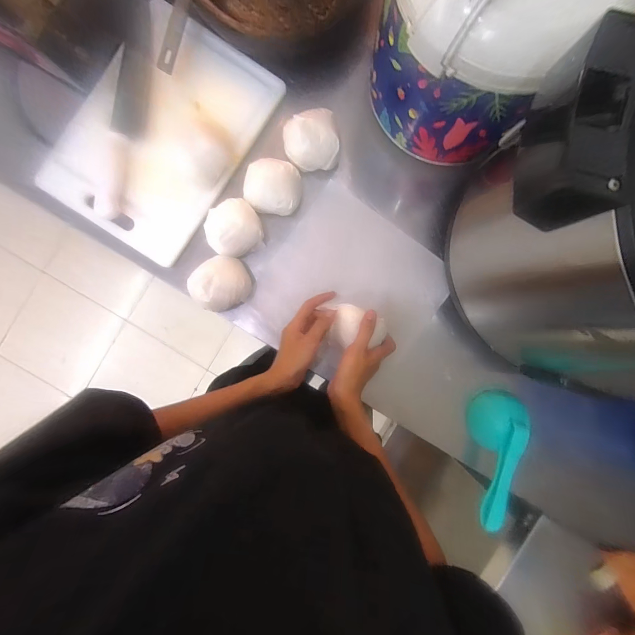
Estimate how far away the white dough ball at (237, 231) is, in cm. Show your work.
Edges: (203, 228), (262, 228)
True size ≈ 9.1 cm
Size in pixels = 262 − 203 = 59 px
Focal length ≈ 310 px
Depth = focal length × true size ÷ size in pixels = 310 × 9.1 ÷ 59 = 47.8 cm
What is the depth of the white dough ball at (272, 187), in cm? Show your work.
Edges: (242, 187), (302, 187)
True size ≈ 9.3 cm
Size in pixels = 302 − 242 = 60 px
Depth = focal length × true size ÷ size in pixels = 310 × 9.3 ÷ 60 = 48.0 cm
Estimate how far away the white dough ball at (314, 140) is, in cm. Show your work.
Edges: (311, 109), (311, 172)
True size ≈ 9.7 cm
Size in pixels = 172 − 109 = 63 px
Depth = focal length × true size ÷ size in pixels = 310 × 9.7 ÷ 63 = 47.7 cm
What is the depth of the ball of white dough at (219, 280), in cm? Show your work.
Edges: (186, 284), (253, 284)
True size ≈ 10.1 cm
Size in pixels = 253 − 186 = 67 px
Depth = focal length × true size ÷ size in pixels = 310 × 10.1 ÷ 67 = 46.7 cm
